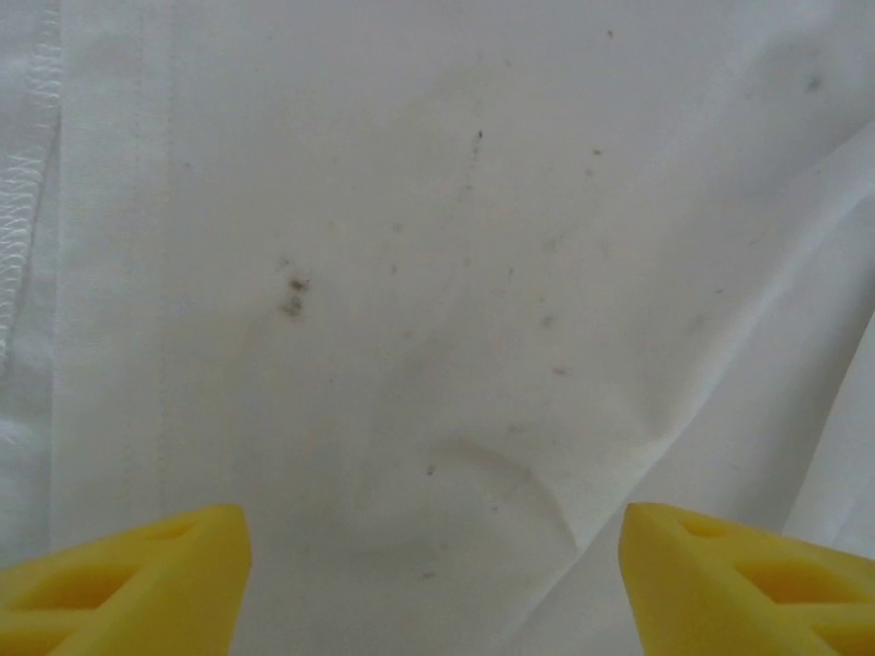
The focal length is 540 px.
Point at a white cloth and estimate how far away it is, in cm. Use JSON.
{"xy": [414, 269], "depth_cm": 13.3}
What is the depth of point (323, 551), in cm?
12.6
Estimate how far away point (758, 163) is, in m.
0.157
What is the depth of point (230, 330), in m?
0.123
